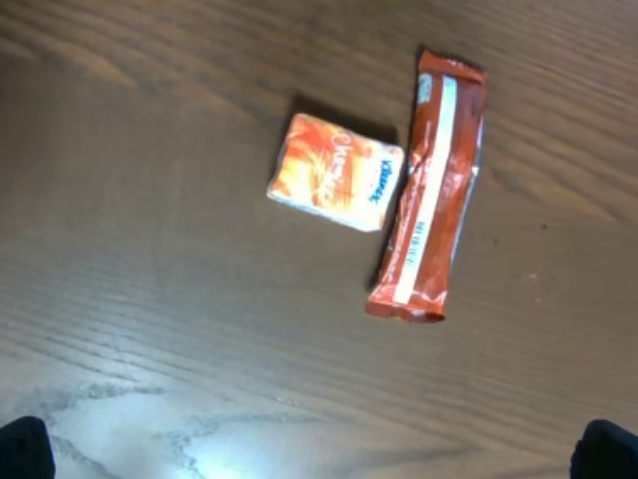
The photo places the spot at pixel [632, 71] at a depth of 40 cm.
The spot at pixel [193, 391] lies at roughly 36 cm from the camera.
In terms of distance to the camera, between the spot at pixel [567, 258] and the spot at pixel [605, 440] the larger belongs to the spot at pixel [567, 258].
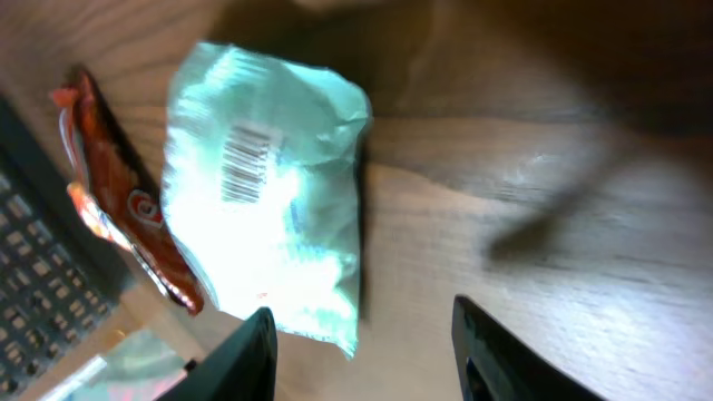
The photo places the spot at pixel [259, 158] at a depth of 9 cm.
The spot at pixel [679, 312] lies at roughly 7 cm from the camera.
In terms of distance to the camera, between the spot at pixel [382, 286] and the spot at pixel [325, 18] the larger belongs to the spot at pixel [382, 286].
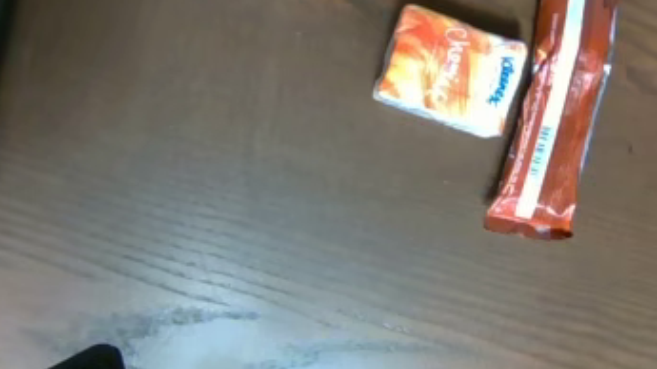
The photo places the spot at pixel [313, 86] at a depth of 36 cm.
The spot at pixel [117, 135] lies at roughly 36 cm from the camera.
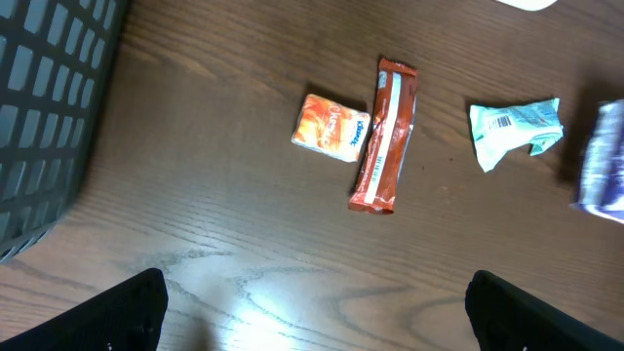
The photo places the spot at pixel [101, 314] at a depth of 7 cm.
The spot at pixel [453, 291] lies at roughly 40 cm from the camera.
